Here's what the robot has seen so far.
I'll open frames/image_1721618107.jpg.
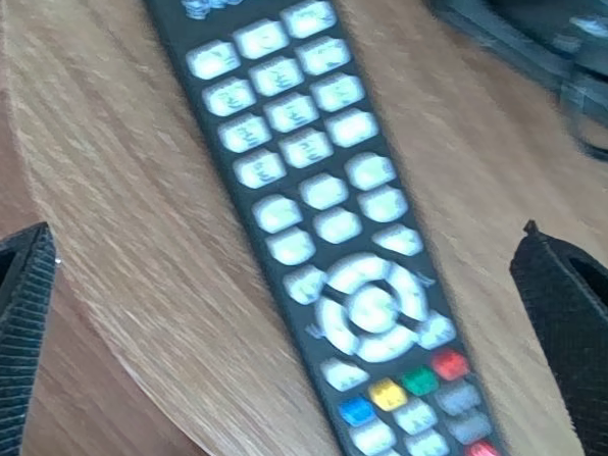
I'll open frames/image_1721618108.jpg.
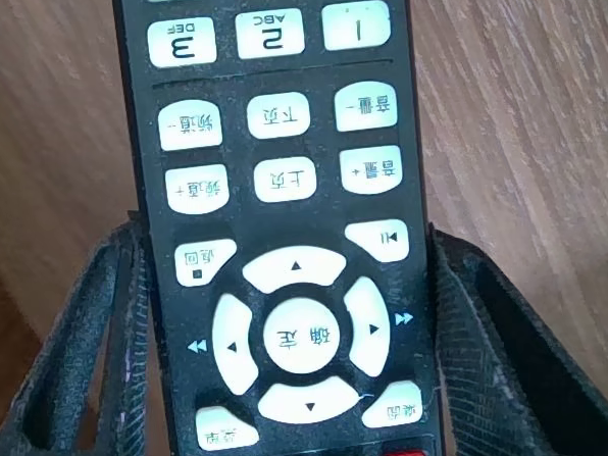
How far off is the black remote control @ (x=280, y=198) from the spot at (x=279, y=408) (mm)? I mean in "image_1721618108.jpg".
35
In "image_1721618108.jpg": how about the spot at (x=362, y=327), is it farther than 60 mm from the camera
yes
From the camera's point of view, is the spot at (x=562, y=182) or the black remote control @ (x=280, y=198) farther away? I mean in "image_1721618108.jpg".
spot at (x=562, y=182)
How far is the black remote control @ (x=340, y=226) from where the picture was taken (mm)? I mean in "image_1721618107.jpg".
195
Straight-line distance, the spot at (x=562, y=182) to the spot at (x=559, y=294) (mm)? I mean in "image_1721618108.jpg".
33
